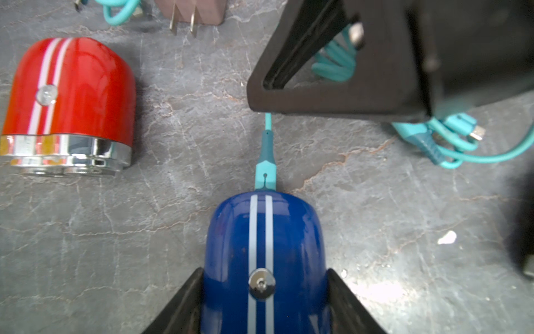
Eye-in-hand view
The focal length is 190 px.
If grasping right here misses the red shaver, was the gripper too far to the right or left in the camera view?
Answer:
right
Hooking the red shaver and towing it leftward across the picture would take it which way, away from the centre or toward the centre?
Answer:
away from the centre
